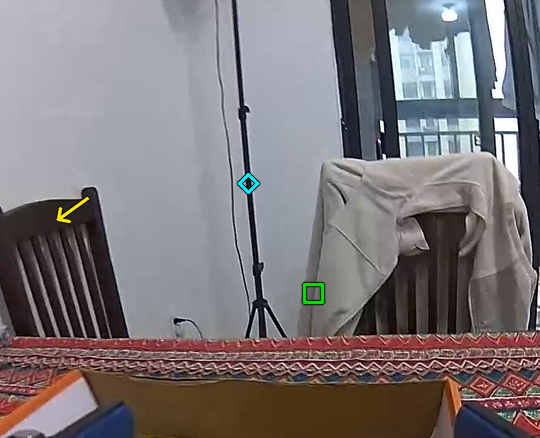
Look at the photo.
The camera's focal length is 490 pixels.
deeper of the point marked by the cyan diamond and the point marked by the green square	The point marked by the cyan diamond
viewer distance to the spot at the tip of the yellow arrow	108 cm
